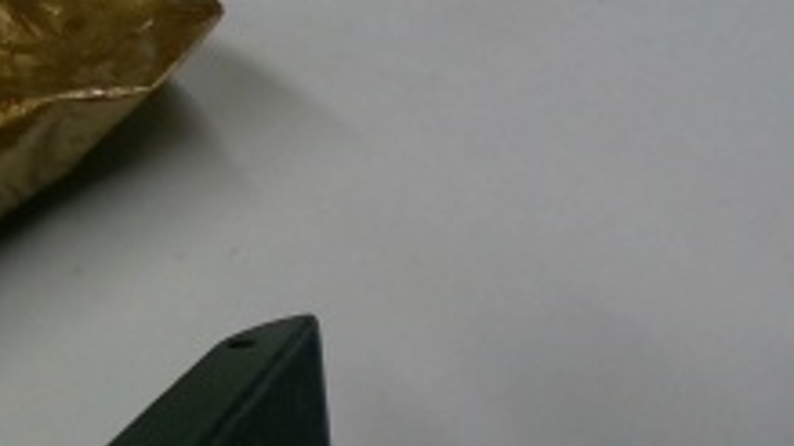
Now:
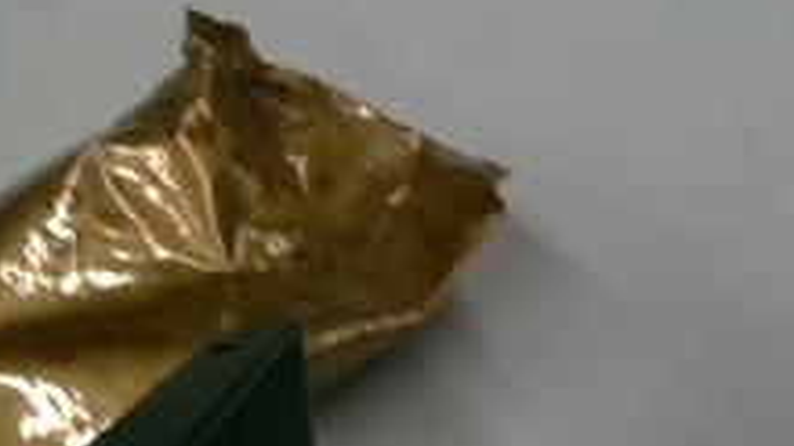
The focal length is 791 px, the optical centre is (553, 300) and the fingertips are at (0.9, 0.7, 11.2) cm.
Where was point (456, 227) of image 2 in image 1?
[183, 33]
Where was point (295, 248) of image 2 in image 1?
[42, 65]
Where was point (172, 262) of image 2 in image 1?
out of view
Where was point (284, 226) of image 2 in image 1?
[33, 50]
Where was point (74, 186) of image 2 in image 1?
out of view
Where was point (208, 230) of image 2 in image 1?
out of view
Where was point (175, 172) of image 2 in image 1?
out of view
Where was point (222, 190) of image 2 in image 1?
out of view
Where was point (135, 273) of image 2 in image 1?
out of view
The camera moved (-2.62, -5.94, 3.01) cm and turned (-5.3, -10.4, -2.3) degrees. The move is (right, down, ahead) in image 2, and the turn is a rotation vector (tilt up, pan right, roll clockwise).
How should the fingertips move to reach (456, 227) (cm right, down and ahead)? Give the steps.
Match in image 1: (183, 33)
Lens distortion: small
Corrected for the turn = (183, 33) rotated by (5.3, 10.4, 2.3) degrees = (348, -43)
Disparity in y = -43 − 227 = -270 px
Pixels from centre = -43 − 300 = -343 px
Depth = (focal length × move down − pixels from centre × move ahead) / disparity = (791 × (-5.94) − (-343) × 3.01) / (-270) = (-4698.54 − (-1032.43)) / (-270) = -3666.11 / (-270) = 13.6 cm
Right of the camera = (x − centre x) × depth / focal length = (456 − 553) × 13.6 / 791 = -1.7 cm
Down from the camera = (y − centre y) × depth / focal length = (227 − 300) × 13.6 / 791 = -1.3 cm
Offset = (right, down, depth) − fingertips = (-1.7, -1.3, 13.6) − (0.9, 0.7, 11.2) = (-2.6, -2.0, 2.4) cm
Between the fingers? no
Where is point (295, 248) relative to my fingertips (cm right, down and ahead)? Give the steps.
Match in image 1: (42, 65)
Lens distortion: small
Corrected for the turn = (42, 65) rotated by (5.3, 10.4, 2.3) degrees = (224, -8)
Disparity in y = -8 − 248 = -256 px
Pixels from centre = -8 − 300 = -308 px
Depth = (focal length × move down − pixels from centre × move ahead) / disparity = (791 × (-5.94) − (-308) × 3.01) / (-256) = (-4698.54 − (-927.08)) / (-256) = -3771.46 / (-256) = 14.7 cm
Right of the camera = (x − centre x) × depth / focal length = (295 − 553) × 14.7 / 791 = -4.8 cm
Down from the camera = (y − centre y) × depth / focal length = (248 − 300) × 14.7 / 791 = -1.0 cm
Offset = (right, down, depth) − fingertips = (-4.8, -1.0, 14.7) − (0.9, 0.7, 11.2) = (-5.7, -1.7, 3.5) cm
Between the fingers? no
